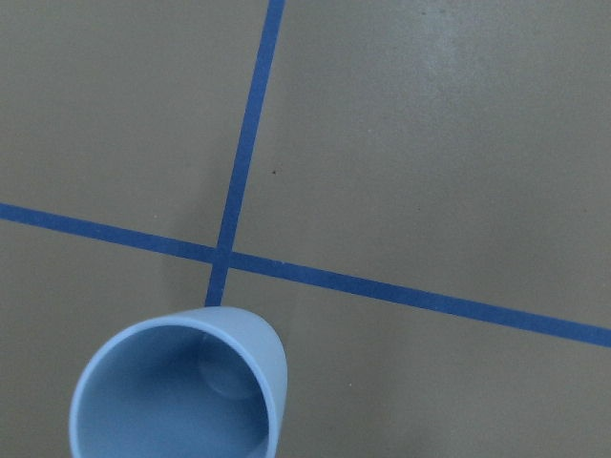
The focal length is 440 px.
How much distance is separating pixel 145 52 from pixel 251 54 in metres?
0.07

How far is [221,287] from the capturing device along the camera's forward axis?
27.2 centimetres

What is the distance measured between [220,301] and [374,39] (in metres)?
0.19

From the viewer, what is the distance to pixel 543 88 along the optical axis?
25.8 cm

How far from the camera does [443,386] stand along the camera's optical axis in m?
0.26

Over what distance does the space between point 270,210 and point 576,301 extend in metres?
0.18

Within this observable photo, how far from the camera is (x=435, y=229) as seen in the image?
0.26 meters

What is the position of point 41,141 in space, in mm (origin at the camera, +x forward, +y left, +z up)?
(287, 173, 56)

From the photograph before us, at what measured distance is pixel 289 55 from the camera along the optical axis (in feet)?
0.90

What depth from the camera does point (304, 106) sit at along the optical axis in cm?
27.1

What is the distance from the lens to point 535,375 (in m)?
0.25

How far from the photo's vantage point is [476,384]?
255 mm

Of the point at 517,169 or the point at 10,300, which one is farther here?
the point at 10,300

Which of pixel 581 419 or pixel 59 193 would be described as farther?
pixel 59 193

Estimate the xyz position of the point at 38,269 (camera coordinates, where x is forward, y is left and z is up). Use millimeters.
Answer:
(284, 172, -27)

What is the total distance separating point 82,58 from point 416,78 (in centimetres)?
21.5
